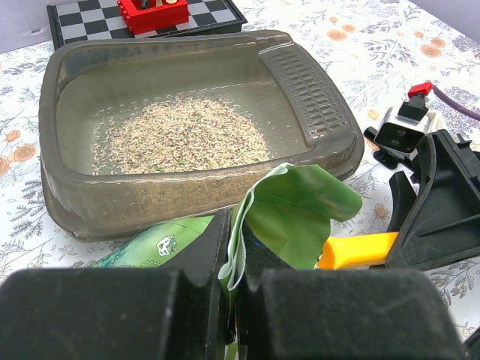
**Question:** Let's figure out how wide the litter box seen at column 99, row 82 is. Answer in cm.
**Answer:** about 32.9 cm

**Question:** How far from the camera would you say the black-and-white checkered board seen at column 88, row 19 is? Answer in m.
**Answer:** about 0.491 m

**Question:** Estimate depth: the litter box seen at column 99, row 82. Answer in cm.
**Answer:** about 40.3 cm

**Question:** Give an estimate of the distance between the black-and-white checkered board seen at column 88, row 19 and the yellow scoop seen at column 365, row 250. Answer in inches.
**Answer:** about 21.5 in

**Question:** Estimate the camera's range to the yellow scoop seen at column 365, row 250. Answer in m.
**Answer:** about 0.225 m

